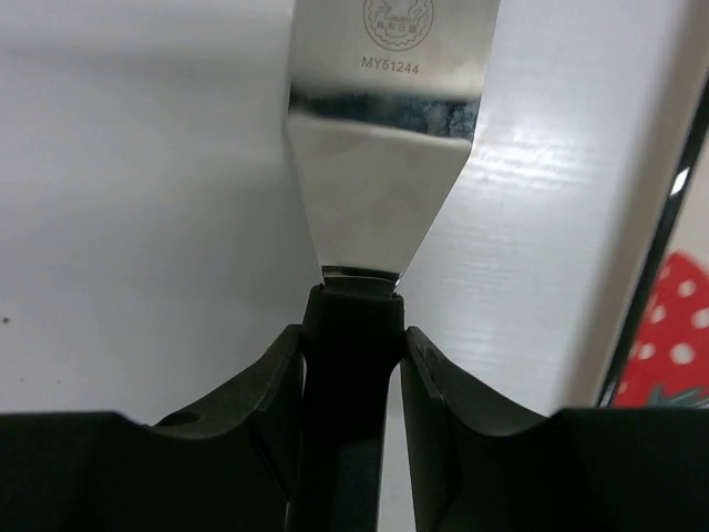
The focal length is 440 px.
**Question:** How far does pixel x=474, y=48 lie from the point of view of this shot? Measure in centimeters. Tell me briefly.
**Answer:** Close to 11.9 centimeters.

**Question:** How much distance lies between pixel x=459, y=458 and pixel x=551, y=237, point to point? Measure in centimeters. Tell me briefly.
**Answer:** Estimated: 11.7 centimeters.

**Question:** Give me the range from the camera to pixel x=663, y=175. Measure in centimeters. Answer in a sentence.
**Answer:** I'd estimate 15.4 centimeters.

**Question:** What's the camera depth reading for pixel x=20, y=279? Measure in centimeters. Tell me briefly.
**Answer:** 16.4 centimeters from the camera.

**Question:** How far from the camera would you say pixel x=551, y=237 is? Measure in centimeters. Tell me briefly.
**Answer:** 16.1 centimeters or so.

**Question:** Pixel x=459, y=458 or pixel x=566, y=223: which one is farther away from the camera? Answer in a sentence.
**Answer:** Pixel x=566, y=223 is more distant.

**Question:** how about pixel x=534, y=365, is it farther than 12 centimeters from the camera
**Answer:** yes

